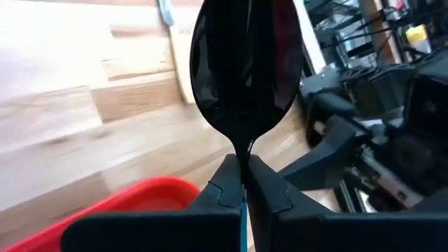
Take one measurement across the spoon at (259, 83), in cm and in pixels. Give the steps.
Real span ≈ 4.5 cm
Endpoints: (192, 83), (298, 83)
Span in pixels = 298 - 192 = 106 px
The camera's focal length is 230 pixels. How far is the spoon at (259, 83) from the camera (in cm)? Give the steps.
Distance from the camera = focal length × real span / span in pixels = 230 × 4.5 / 106 = 9.8 cm
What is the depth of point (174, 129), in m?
0.29
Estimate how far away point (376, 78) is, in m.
0.36
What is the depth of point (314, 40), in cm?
57.5
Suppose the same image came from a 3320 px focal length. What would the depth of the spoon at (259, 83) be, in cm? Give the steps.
Distance from the camera = focal length × real span / span in pixels = 3320 × 4.5 / 106 = 140.9 cm
